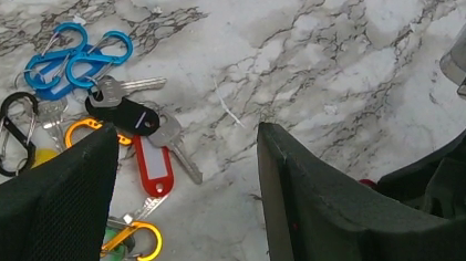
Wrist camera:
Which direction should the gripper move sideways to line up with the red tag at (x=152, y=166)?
left

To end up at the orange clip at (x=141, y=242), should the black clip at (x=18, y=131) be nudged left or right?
right

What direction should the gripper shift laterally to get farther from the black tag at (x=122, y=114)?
right

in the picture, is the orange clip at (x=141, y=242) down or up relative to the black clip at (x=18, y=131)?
down

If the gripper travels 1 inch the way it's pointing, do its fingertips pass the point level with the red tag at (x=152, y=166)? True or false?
false

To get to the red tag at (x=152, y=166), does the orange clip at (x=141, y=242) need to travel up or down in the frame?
up

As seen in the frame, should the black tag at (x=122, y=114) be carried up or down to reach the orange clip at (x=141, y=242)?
down

